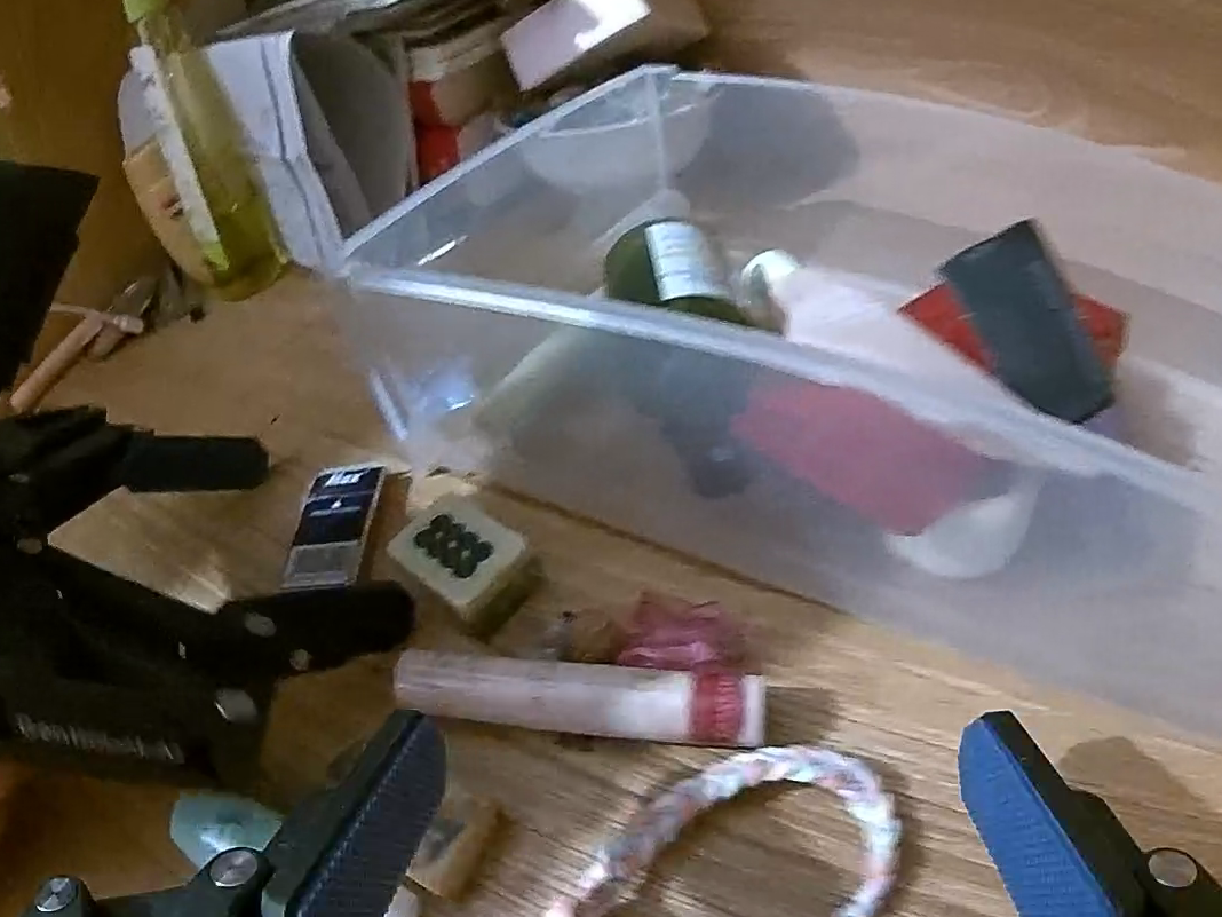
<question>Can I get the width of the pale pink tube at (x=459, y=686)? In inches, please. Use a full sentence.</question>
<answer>The width across the pale pink tube at (x=459, y=686) works out to 0.6 in.</answer>
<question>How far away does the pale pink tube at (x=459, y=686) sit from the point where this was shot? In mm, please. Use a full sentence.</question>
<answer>The distance between the lens and the pale pink tube at (x=459, y=686) is 147 mm.</answer>
